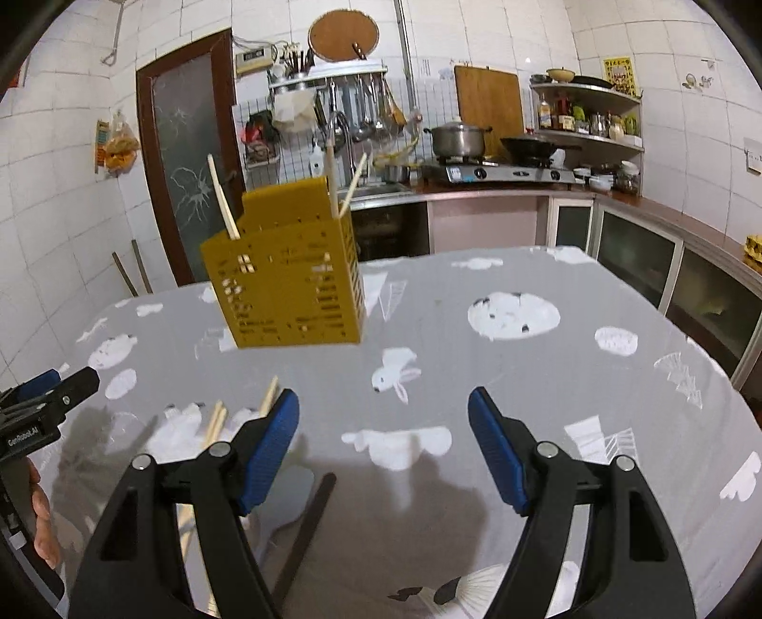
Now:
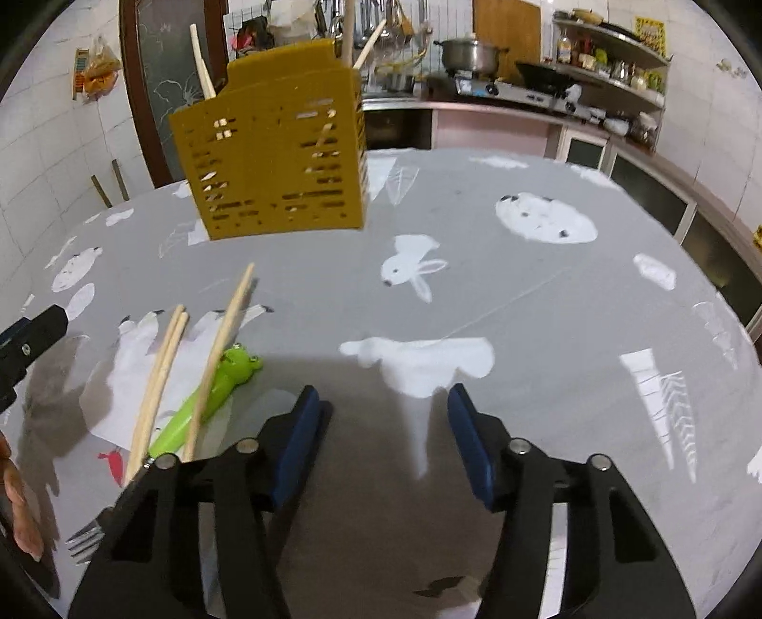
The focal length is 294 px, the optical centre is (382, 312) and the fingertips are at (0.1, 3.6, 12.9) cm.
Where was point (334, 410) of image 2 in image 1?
[336, 479]
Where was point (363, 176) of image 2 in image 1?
[357, 299]
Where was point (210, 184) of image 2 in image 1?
[238, 305]
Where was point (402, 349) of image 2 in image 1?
[385, 437]
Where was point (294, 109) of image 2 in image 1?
[299, 252]
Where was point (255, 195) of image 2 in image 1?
[274, 317]
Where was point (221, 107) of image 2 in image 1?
[243, 247]
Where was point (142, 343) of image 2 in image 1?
[188, 427]
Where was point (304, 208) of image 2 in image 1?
[313, 328]
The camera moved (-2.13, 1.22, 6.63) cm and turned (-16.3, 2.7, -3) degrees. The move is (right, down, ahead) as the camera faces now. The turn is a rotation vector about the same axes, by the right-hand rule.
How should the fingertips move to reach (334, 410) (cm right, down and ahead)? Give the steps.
Match in image 1: (336, 479)
Lens distortion: too large to triangulate
Estimated depth ≈ 12.9 cm
Right of the camera ≈ -2.2 cm
Down from the camera ≈ 4.5 cm
From the fingertips = (right, down, depth) - fingertips = (-2.2, 4.5, 12.9) - (0.1, 3.6, 12.9) = (-2.3, 0.9, 0.0) cm
Would closing now pinch that exact spot? maybe
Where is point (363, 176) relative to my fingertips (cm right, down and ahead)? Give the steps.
Match in image 1: (357, 299)
Lens distortion: too large to triangulate
Estimated depth ≈ 22.1 cm
Right of the camera ≈ -1.5 cm
Down from the camera ≈ -11.1 cm
From the fingertips = (right, down, depth) - fingertips = (-1.5, -11.1, 22.1) - (0.1, 3.6, 12.9) = (-1.6, -14.7, 9.2) cm
Would closing now pinch that exact spot? no
